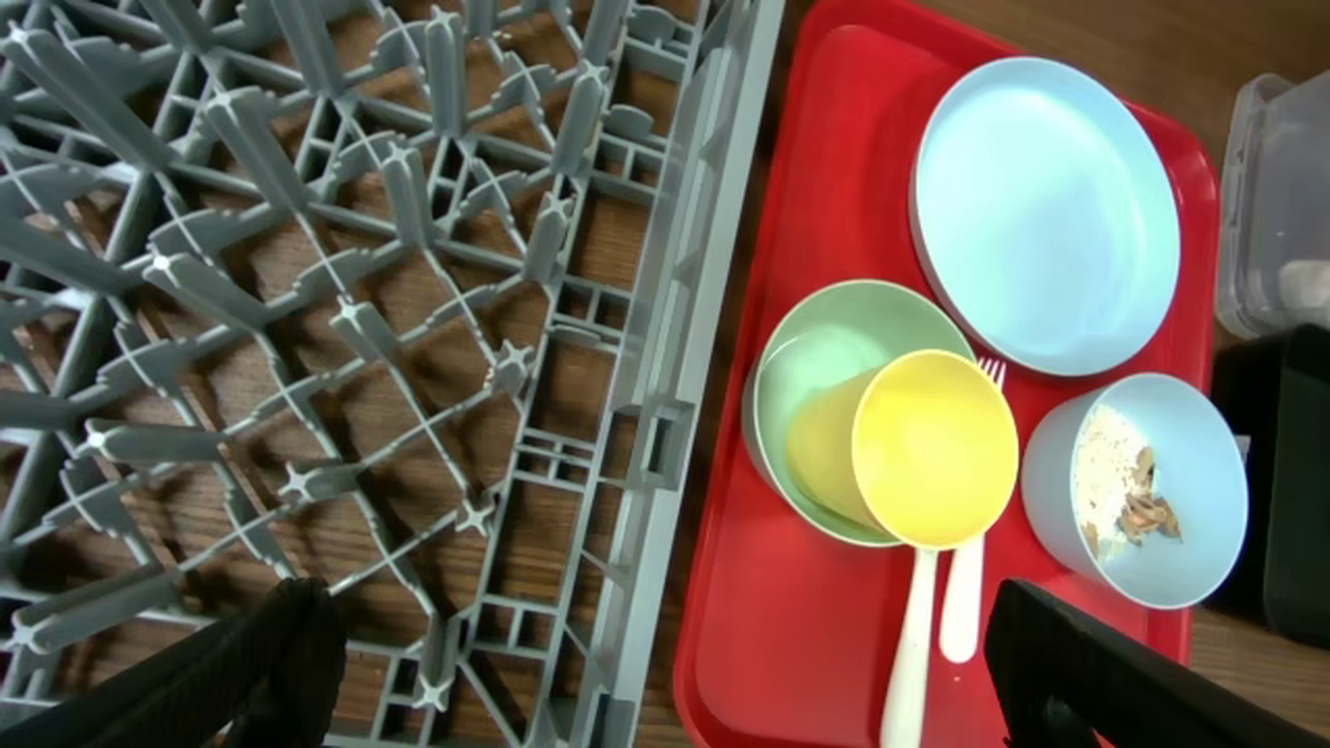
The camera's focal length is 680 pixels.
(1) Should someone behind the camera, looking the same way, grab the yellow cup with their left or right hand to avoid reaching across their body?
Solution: right
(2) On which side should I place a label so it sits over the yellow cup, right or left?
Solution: right
